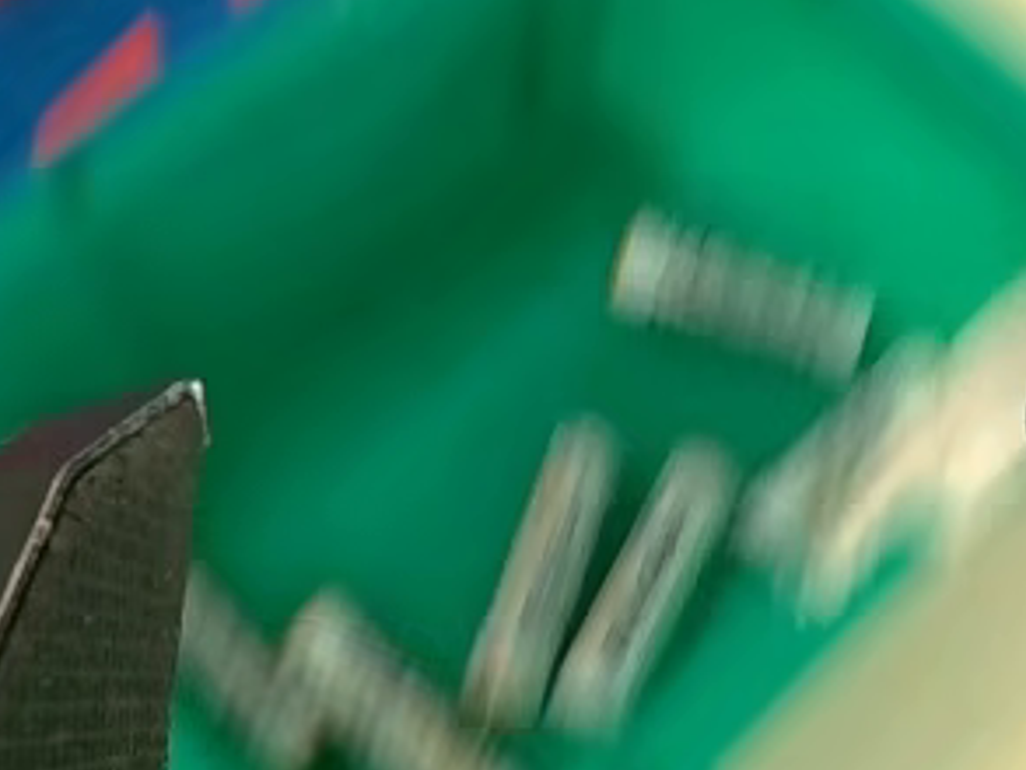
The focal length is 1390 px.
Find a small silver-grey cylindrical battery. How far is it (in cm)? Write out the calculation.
Position in the image: (537, 600)
Edge pixels: (492, 722), (596, 421)
Span in the image = √((596 − 492)² + (722 − 421)²) = 318 px
Actual span ≈ 5.6 cm
Distance = focal length × actual span ÷ span in the image = 1390 × 5.6 ÷ 318 = 24.5 cm
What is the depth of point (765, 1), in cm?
23.4
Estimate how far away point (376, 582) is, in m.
0.234
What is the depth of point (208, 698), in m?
0.222
